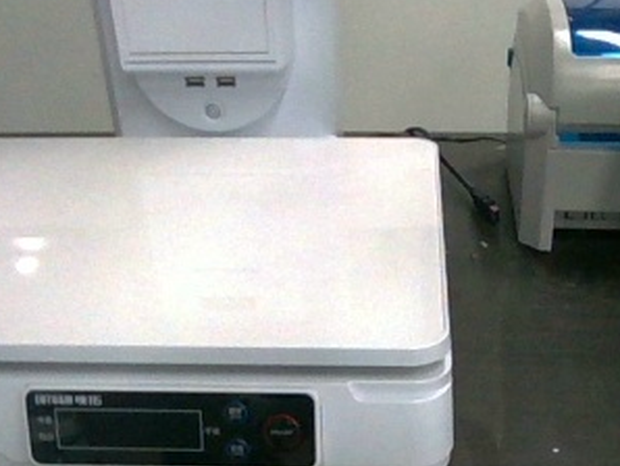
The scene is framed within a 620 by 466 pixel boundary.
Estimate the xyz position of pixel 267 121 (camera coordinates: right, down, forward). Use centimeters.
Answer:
(-3.3, -8.8, 69.5)

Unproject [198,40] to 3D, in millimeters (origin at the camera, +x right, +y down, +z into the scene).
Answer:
(-80, -139, 642)

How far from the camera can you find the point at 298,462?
0.38 m

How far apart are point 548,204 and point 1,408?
1.316 feet

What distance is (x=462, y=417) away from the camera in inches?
17.94

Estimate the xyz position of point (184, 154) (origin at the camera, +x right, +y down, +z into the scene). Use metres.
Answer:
(-0.086, -0.053, 0.603)

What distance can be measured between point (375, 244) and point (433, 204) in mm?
65

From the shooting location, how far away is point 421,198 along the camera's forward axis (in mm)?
516

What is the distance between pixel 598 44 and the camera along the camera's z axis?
1.905 ft

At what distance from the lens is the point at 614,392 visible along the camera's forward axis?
0.47 meters

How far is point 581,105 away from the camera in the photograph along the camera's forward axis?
0.58m

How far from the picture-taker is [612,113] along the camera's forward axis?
1.893 feet

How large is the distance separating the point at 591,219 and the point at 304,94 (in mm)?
244

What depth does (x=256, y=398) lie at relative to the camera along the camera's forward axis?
14.66 inches

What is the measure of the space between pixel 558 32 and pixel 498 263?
170 millimetres

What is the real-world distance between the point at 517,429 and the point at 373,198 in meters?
0.17

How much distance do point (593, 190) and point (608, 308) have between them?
9.6cm

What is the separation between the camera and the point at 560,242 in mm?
651
